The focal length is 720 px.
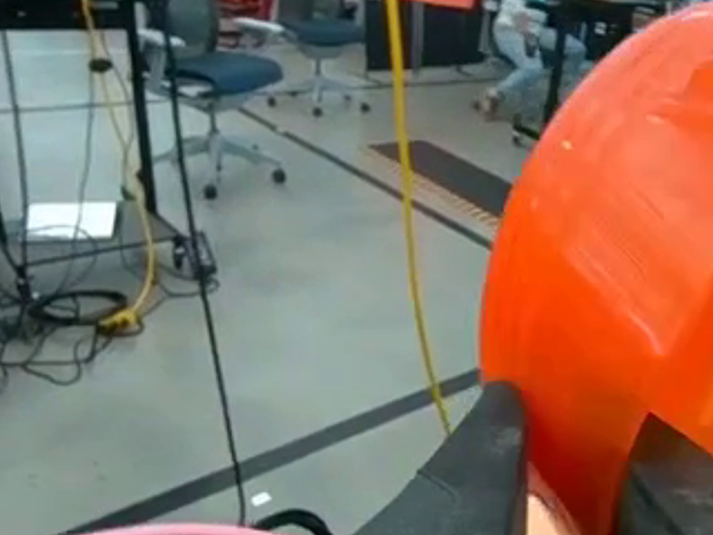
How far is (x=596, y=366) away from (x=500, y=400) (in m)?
0.014

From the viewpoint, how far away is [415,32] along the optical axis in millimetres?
5902

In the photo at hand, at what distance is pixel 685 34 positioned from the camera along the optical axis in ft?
0.355

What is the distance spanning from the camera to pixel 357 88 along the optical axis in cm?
540.3

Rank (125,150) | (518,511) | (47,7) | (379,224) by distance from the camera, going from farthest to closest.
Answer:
(379,224), (125,150), (47,7), (518,511)

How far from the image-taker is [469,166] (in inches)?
160.39

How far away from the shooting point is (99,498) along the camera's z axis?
5.773 ft

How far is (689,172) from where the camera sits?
3.69 inches

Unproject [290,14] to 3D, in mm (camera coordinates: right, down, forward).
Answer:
(-386, -1578, 4726)

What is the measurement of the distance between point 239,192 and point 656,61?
138.24 inches

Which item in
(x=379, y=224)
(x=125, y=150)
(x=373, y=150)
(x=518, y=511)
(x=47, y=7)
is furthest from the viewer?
(x=373, y=150)

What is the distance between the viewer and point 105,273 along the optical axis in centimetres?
271.3

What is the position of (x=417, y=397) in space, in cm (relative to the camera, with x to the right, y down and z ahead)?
(18.3, 38.3, 210.7)

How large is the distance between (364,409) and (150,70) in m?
1.604

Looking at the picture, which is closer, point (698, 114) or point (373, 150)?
point (698, 114)

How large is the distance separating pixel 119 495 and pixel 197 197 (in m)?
1.897

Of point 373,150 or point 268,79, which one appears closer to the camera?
point 268,79

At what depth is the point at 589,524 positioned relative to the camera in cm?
8.5

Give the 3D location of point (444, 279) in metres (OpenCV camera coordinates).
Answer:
(0.350, 0.049, 2.818)

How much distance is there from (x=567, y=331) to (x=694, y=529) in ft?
0.131

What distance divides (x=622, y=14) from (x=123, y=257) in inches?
104.06

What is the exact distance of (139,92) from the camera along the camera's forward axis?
107.12 inches

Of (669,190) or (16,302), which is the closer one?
(669,190)
